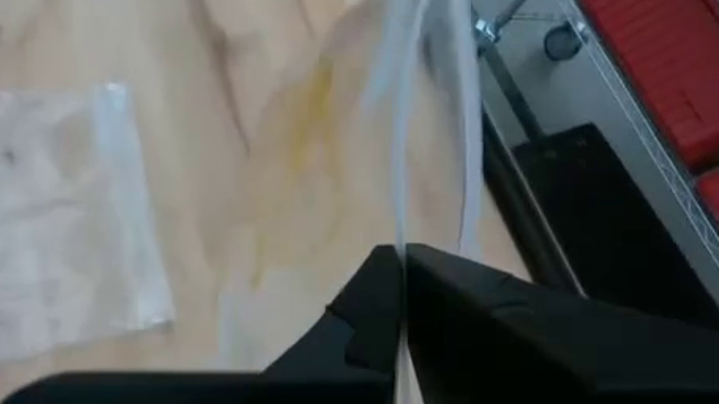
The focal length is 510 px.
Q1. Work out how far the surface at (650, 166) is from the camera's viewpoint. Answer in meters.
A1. 1.105 m.

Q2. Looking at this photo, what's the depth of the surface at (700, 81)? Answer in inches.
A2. 41.6 in.

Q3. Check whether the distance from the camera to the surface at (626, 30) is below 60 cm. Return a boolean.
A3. False

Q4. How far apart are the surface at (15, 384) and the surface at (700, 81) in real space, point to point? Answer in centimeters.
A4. 123.6 cm.

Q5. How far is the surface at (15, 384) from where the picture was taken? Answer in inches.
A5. 9.6 in.

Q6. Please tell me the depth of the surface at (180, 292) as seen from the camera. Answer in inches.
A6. 11.4 in.

